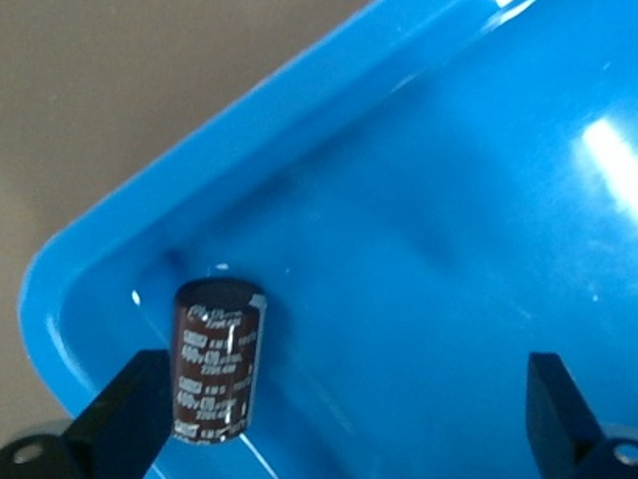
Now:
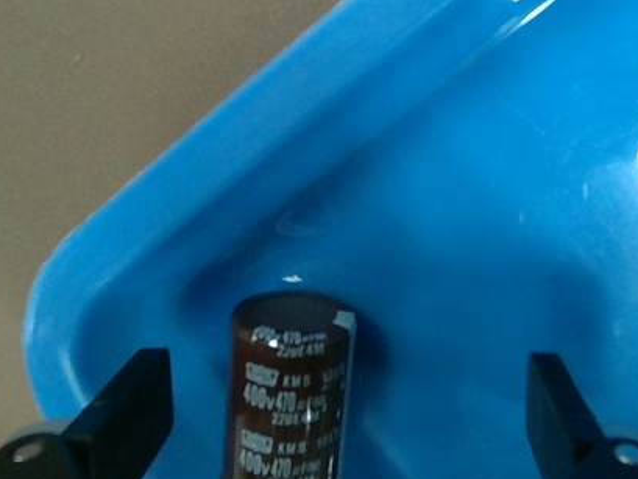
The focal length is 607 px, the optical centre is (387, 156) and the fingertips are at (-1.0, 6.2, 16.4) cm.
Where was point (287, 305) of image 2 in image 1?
[216, 289]
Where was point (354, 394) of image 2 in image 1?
[263, 353]
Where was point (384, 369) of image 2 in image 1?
[288, 335]
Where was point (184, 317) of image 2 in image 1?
[139, 294]
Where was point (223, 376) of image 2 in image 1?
[167, 337]
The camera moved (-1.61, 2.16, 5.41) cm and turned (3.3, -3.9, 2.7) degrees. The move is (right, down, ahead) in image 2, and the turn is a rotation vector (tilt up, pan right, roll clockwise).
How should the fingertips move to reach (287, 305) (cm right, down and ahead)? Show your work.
In image 1: (216, 289)
Lens distortion: small
Corrected for the turn = (216, 289) rotated by (-3.3, 3.9, -2.7) degrees = (265, 331)
Disparity in y = 331 − 305 = 26 px
Pixels from centre = 331 − 156 = 175 px
Depth = (focal length × move down − pixels from centre × move ahead) ÷ disparity = (607 × 2.16 − 175 × 5.41) ÷ 26 = (1311.12 − 946.75) ÷ 26 = 364.37 ÷ 26 = 14.0 cm
Right of the camera = (x − centre x) × depth ÷ focal length = (287 − 387) × 14.0 ÷ 607 = -2.3 cm
Down from the camera = (y − centre y) × depth ÷ focal length = (305 − 156) × 14.0 ÷ 607 = 3.4 cm
Offset = (right, down, depth) − fingertips = (-2.3, 3.4, 14.0) − (-1.0, 6.2, 16.4) = (-1.3, -2.8, -2.4) cm
Between the fingers? no
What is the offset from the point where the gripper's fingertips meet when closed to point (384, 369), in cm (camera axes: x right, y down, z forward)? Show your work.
In image 1: (288, 335)
Lens distortion: small
Corrected for the turn = (288, 335) rotated by (-3.3, 3.9, -2.7) degrees = (338, 376)
Disparity in x = 338 − 384 = -46 px
Pixels from centre = 338 − 387 = -49 px
Depth = (focal length × move right − pixels from centre × move ahead) ÷ disparity = (607 × (-1.61) − (-49) × 5.41) ÷ (-46) = (-977.27 − (-265.09)) ÷ (-46) = -712.18 ÷ (-46) = 15.5 cm
Right of the camera = (x − centre x) × depth ÷ focal length = (384 − 387) × 15.5 ÷ 607 = -0.1 cm
Down from the camera = (y − centre y) × depth ÷ focal length = (369 − 156) × 15.5 ÷ 607 = 5.4 cm
Offset = (right, down, depth) − fingertips = (-0.1, 5.4, 15.5) − (-1.0, 6.2, 16.4) = (0.9, -0.8, -0.9) cm
Between the fingers? yes
